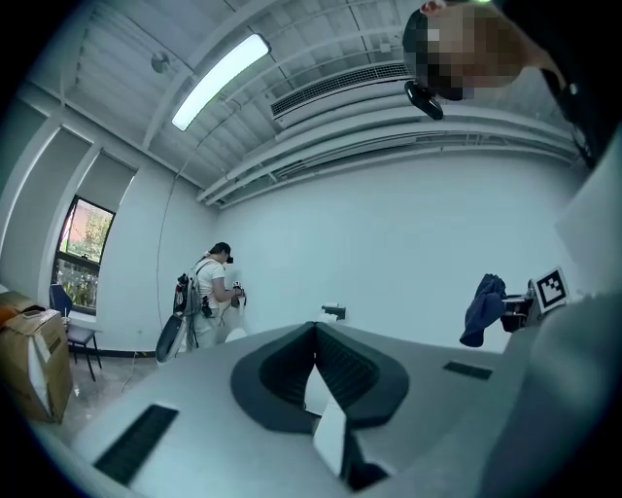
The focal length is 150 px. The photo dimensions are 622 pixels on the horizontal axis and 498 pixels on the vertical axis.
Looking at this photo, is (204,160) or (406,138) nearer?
(406,138)

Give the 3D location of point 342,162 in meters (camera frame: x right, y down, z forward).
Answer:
(0.310, -0.915, 1.386)

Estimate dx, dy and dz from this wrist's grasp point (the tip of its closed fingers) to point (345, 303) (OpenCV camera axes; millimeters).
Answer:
(247, 365, 986)

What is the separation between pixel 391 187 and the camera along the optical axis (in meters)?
1.18

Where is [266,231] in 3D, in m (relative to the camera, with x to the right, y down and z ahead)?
(-0.544, -0.230, 1.682)

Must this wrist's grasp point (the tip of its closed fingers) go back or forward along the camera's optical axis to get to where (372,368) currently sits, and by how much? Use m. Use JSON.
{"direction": "back", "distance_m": 0.051}

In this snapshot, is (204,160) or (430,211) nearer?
(430,211)

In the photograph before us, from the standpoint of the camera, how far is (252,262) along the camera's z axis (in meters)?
1.65

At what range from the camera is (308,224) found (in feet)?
4.75

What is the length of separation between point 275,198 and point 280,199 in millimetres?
91

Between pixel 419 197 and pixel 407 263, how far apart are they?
1.897ft

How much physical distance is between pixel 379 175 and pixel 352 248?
778 millimetres

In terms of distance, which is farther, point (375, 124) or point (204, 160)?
point (204, 160)

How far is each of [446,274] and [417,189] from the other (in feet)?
2.46

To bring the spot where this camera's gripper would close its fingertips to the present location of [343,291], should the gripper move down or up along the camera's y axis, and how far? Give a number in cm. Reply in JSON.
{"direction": "down", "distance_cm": 27.2}

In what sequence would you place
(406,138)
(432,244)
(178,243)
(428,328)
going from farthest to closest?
(178,243) → (406,138) → (432,244) → (428,328)

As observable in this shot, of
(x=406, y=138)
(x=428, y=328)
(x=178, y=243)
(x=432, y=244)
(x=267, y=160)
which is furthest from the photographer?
(x=178, y=243)

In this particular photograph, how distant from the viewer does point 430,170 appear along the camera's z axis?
1.05 meters

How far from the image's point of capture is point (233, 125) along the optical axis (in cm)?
123.4

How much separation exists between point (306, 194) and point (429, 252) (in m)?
1.30

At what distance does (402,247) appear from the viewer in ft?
3.36

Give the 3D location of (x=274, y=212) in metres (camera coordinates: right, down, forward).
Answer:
(-0.462, -0.458, 1.708)

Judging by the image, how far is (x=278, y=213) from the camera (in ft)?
5.49

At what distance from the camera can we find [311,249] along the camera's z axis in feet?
4.45

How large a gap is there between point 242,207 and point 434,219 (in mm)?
2349

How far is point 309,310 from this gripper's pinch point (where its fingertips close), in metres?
1.19

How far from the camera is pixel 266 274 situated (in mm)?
1503
